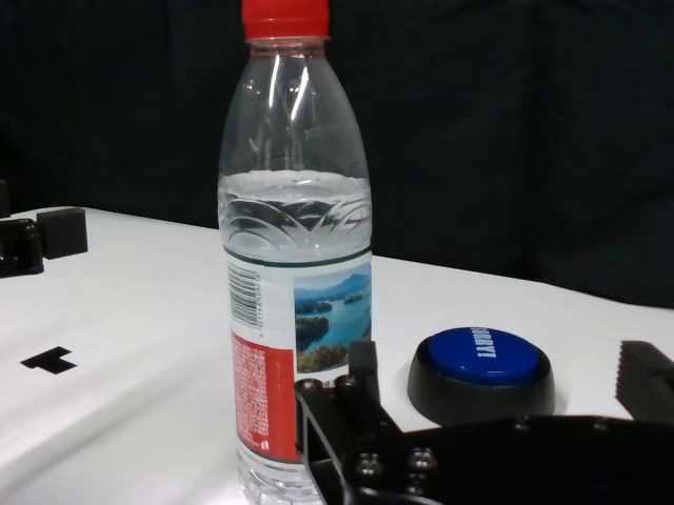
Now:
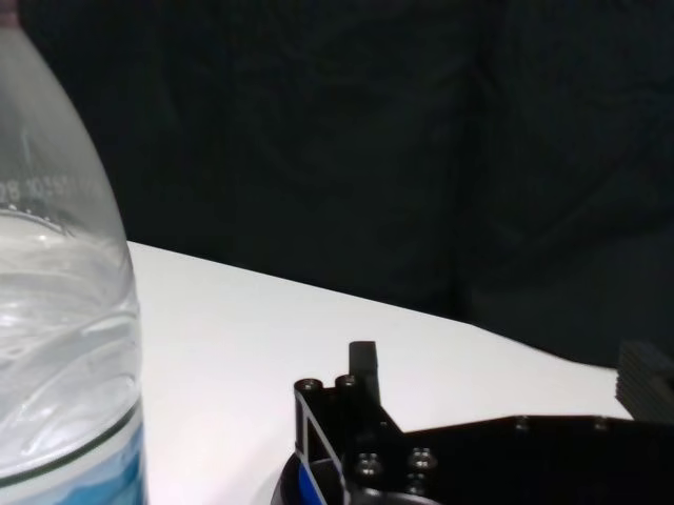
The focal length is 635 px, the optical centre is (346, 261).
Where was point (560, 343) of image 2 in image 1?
[617, 291]
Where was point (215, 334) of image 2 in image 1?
hidden
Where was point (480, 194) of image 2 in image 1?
[545, 175]
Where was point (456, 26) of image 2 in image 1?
[519, 46]
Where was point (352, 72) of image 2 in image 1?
[438, 86]
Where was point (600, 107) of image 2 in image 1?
[637, 99]
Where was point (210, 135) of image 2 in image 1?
hidden
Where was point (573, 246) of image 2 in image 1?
[622, 211]
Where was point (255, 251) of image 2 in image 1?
hidden
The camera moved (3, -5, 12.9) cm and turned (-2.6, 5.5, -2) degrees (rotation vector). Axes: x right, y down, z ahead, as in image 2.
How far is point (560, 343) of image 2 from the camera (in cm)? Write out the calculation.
In image 1: (617, 291)
Lens distortion: small
Without the rotation = (617, 291) rotated by (2.6, -5.5, 2) degrees = (547, 270)
Shift in y = 270 - 343 = -73 px
Pixels from centre = 270 - 261 = 9 px
Depth = (focal length * move down - pixels from centre * move ahead) / shift = (635 * (-5) - 9 * 12.9) / (-73) = (-3175 - 116.1) / (-73) = -3291.1 / (-73) = 45.1 cm
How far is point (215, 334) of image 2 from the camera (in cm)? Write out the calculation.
In image 1: hidden, so can't triangulate
Depth ~ 44.1 cm
